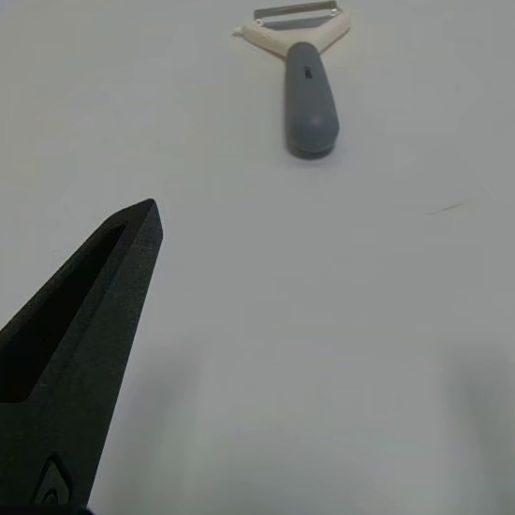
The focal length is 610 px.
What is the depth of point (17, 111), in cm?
30.7
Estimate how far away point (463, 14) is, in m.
0.381
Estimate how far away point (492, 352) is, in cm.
19.2
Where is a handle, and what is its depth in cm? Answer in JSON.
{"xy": [311, 118], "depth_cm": 24.8}
